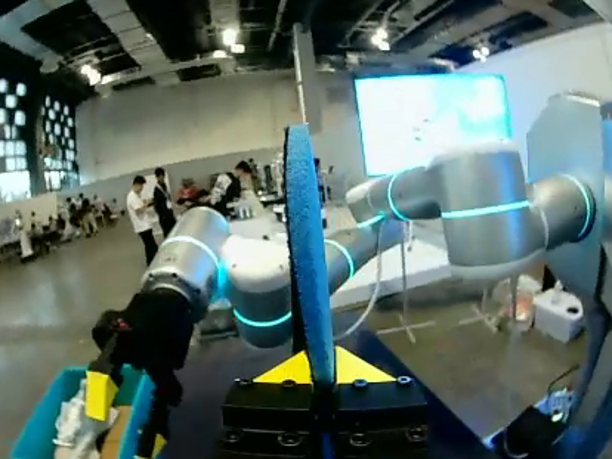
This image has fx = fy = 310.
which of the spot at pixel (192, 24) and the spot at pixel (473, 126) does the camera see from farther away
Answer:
Of the spot at pixel (192, 24) and the spot at pixel (473, 126), the more distant from the viewpoint is the spot at pixel (192, 24).
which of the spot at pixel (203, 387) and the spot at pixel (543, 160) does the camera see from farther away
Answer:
Of the spot at pixel (203, 387) and the spot at pixel (543, 160), the more distant from the viewpoint is the spot at pixel (203, 387).
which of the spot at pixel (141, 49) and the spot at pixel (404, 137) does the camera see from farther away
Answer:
Of the spot at pixel (141, 49) and the spot at pixel (404, 137), the more distant from the viewpoint is the spot at pixel (141, 49).
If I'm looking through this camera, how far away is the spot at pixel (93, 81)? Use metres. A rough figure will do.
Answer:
The camera sees the spot at pixel (93, 81) at a depth of 5.8 meters.
